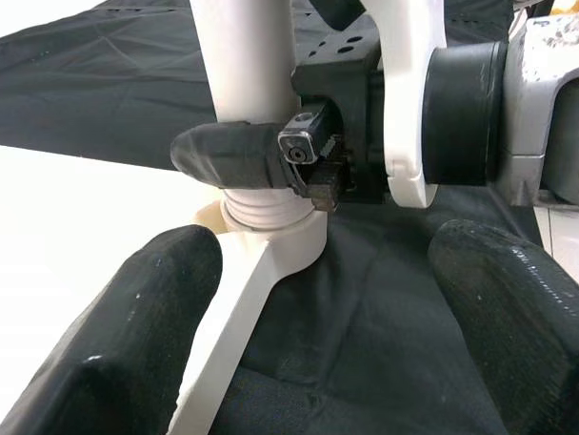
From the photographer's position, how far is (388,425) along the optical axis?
147mm

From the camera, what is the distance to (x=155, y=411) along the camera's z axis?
6.4 cm

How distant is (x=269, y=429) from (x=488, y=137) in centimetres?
13.2

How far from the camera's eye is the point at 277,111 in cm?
15.6

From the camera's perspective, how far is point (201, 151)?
0.500ft

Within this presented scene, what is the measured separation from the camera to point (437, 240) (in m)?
0.096

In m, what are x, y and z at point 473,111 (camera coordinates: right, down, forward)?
(0.051, -0.029, 0.105)

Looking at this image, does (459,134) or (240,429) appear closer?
(459,134)

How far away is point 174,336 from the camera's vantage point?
69 mm

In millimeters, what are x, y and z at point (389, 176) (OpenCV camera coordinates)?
(31, -13, 118)

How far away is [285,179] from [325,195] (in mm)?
17

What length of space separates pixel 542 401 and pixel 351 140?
0.086 meters

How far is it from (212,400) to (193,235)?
9.5cm

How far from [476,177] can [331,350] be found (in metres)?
0.101

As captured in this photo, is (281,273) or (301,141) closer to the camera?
(301,141)

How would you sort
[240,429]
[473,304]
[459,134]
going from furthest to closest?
[240,429] → [459,134] → [473,304]

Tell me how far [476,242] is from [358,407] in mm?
104

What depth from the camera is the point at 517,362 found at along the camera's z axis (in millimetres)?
65

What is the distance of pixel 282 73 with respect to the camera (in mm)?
149

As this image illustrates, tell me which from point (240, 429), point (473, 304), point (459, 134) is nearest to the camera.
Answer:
point (473, 304)

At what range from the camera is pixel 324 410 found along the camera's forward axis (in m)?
0.155

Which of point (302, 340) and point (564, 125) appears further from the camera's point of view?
point (302, 340)

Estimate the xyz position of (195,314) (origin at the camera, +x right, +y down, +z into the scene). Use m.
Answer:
(-0.020, 0.020, 0.081)
